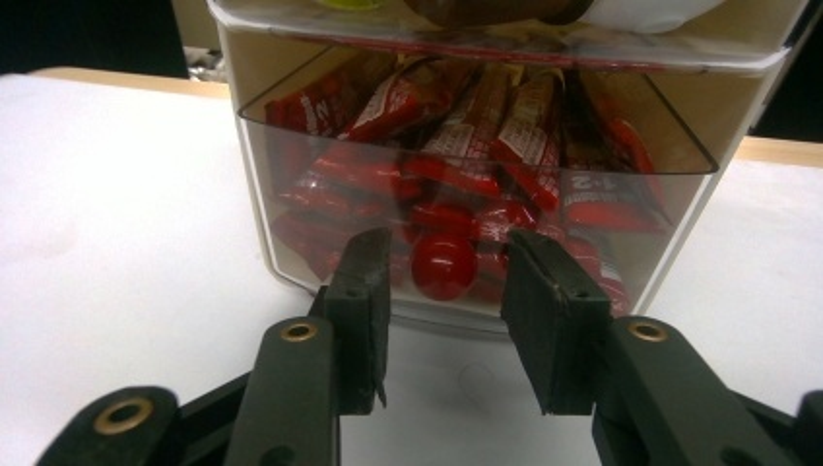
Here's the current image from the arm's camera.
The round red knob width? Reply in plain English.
roughly 16mm
